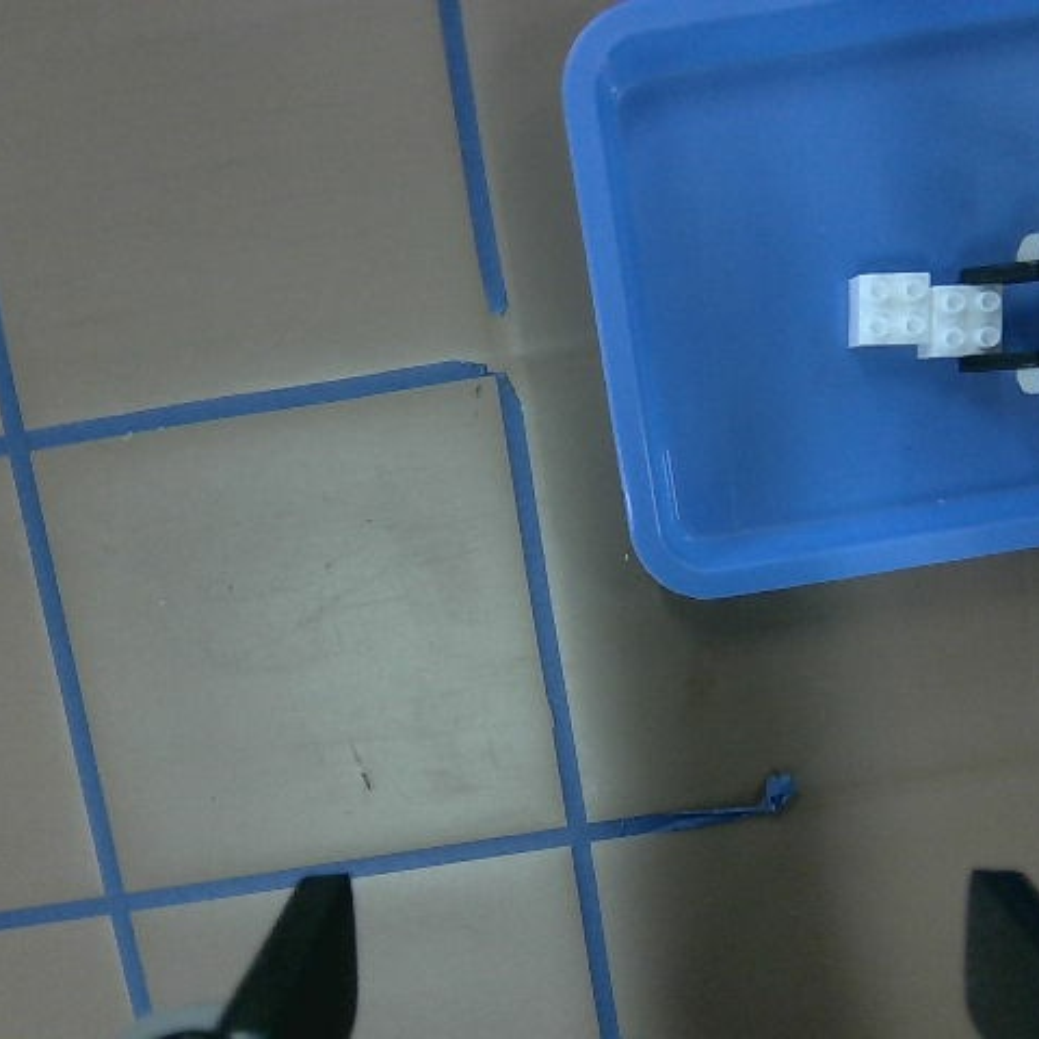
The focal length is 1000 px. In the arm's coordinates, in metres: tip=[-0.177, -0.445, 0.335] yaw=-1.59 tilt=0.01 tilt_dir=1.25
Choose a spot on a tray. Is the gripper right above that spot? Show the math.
Tray: at (771, 150)
Going straight down, the gripper lands at: (621, 569)
Gap right in the image ≈ 0.071 m
Gap up in the image ≈ 0.199 m
Image right, in the arm's axes = (cos(yaw), sin(yaw)) = (cos(-1.59), sin(-1.59)) = (-0.019, -1.000)
Image up, in the arm's axes = (-sin(yaw), cos(yaw)) = (1.000, -0.019)
Move = gap right * image right + gap up * image up = 0.071 * (-0.019, -1.000) + 0.199 * (1.000, -0.019) = (0.198, -0.075) m
New position = tip + move = (-0.177, -0.445) + (0.198, -0.075) = (0.021, -0.520) m
Length of the move = sqrt(0.198^2 + (-0.075)^2) = 0.212 m
Lined up (within 0.02 m)? 0.212 >= 0.02, so no
